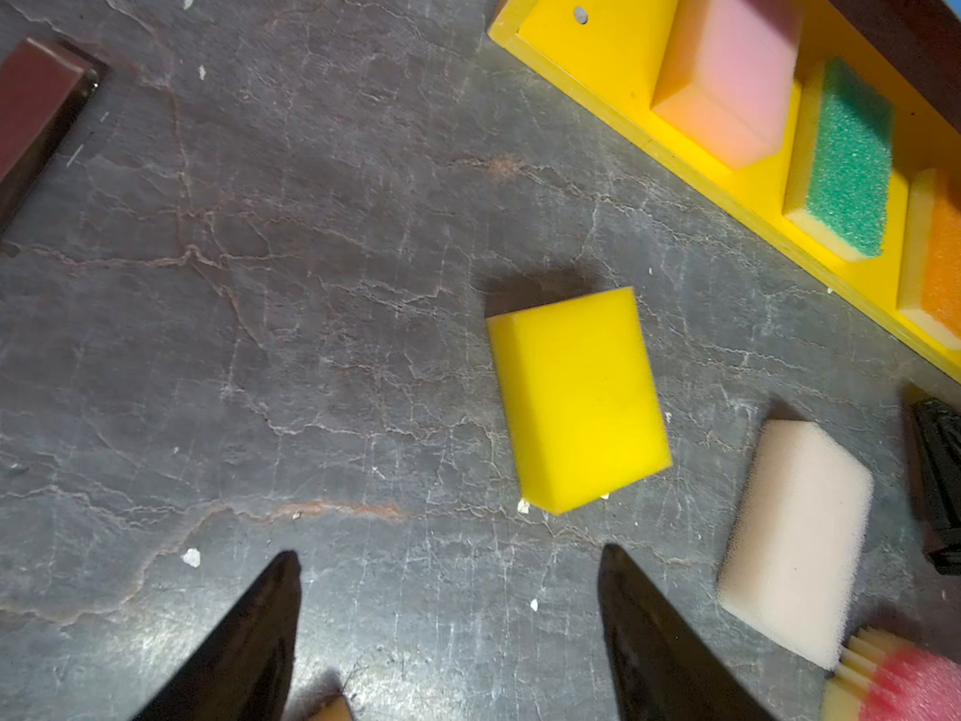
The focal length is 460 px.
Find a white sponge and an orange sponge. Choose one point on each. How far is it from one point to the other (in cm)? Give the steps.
White sponge: pixel (803, 513), depth ≈ 25.9 cm
Orange sponge: pixel (948, 218), depth ≈ 34.6 cm
Difference in the image plane ≈ 24.9 cm
Depth difference = 34.6 - 25.9 = 8.7 cm
Distance = √(difference in the image plane² + depth difference²) = √(24.9² + 8.7²) = 26.4 cm
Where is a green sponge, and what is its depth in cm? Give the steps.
Position in the image: (835, 201)
Edge pixels: (830, 250), (855, 73)
Span in pixels = √((855 - 830)² + (250 - 73)²) = 179 px
Physical span ≈ 11.9 cm
Depth = focal length · physical span / span in pixels = 460 · 11.9 / 179 = 30.6 cm
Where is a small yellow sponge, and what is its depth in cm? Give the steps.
Position in the image: (583, 412)
Edge pixels: (506, 419), (654, 386)
Span in pixels = √((654 - 506)² + (419 - 386)²) = 152 px
Physical span ≈ 7.5 cm
Depth = focal length · physical span / span in pixels = 460 · 7.5 / 152 = 22.7 cm
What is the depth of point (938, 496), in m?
0.317
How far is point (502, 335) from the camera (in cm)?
21.1
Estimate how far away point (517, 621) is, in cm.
21.7
